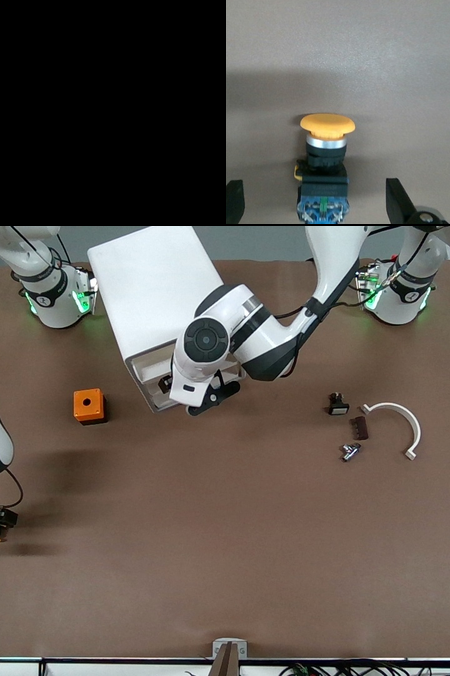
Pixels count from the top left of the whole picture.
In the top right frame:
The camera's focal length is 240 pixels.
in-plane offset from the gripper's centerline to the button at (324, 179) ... Right by 0.7 centimetres, up by 0.5 centimetres
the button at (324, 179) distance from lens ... 15.9 centimetres
